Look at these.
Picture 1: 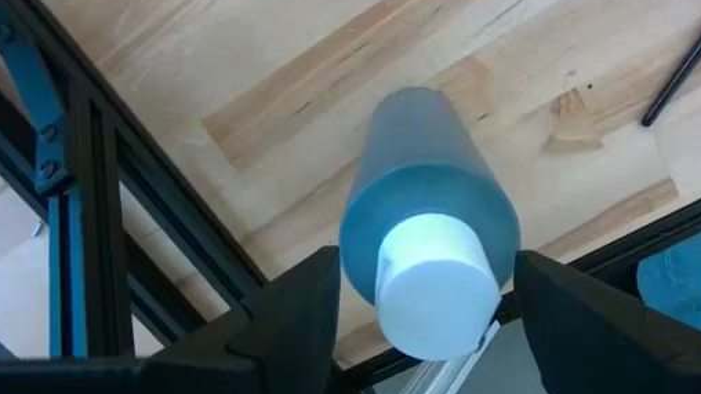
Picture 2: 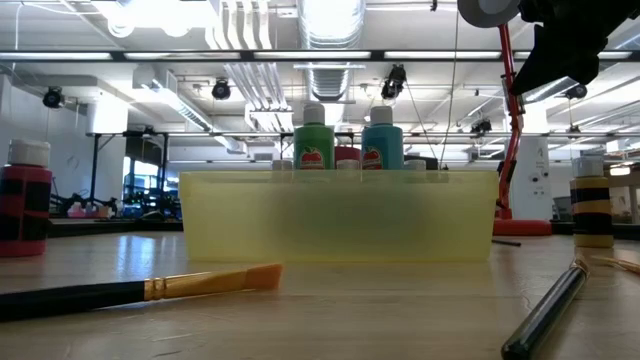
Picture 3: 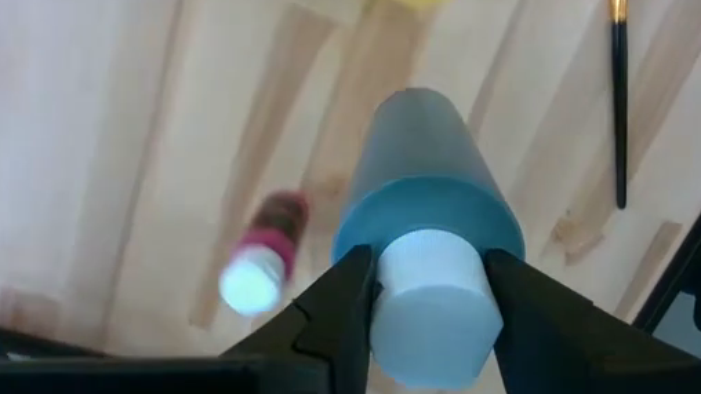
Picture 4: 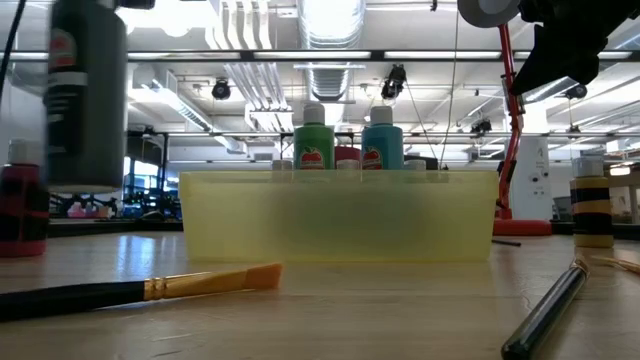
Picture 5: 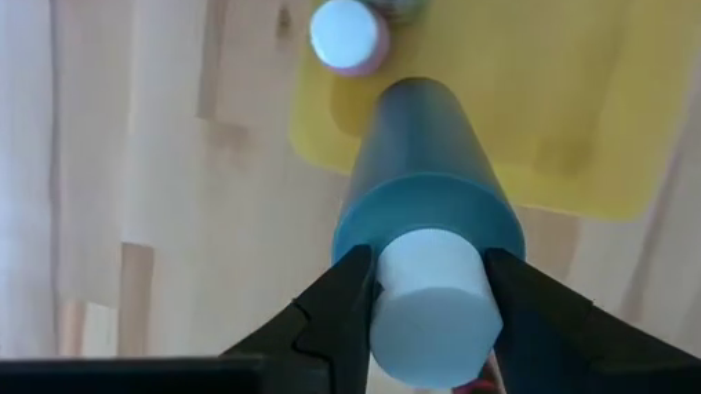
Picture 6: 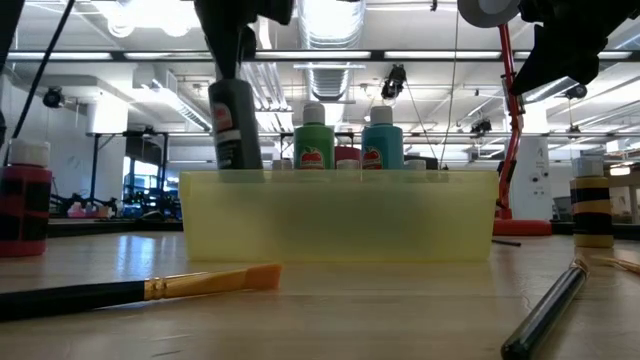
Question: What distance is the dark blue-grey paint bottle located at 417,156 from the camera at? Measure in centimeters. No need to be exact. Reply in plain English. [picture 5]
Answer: It's roughly 12 cm from the lens.

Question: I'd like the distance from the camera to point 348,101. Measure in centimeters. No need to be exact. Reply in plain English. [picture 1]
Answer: About 24 cm from the camera.

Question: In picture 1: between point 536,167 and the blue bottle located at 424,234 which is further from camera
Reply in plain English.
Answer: I think point 536,167.

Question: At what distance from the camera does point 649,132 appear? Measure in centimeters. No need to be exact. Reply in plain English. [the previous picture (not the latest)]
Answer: 27 cm or so.

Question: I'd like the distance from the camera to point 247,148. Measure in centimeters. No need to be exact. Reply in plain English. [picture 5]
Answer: Around 30 cm.

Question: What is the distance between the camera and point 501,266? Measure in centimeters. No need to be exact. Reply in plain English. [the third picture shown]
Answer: The camera is 9 cm from point 501,266.

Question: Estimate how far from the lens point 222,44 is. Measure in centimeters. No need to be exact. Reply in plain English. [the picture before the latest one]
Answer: Point 222,44 sits about 28 cm away.

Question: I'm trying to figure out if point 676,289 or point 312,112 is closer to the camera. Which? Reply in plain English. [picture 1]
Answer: Point 312,112 sits closer.

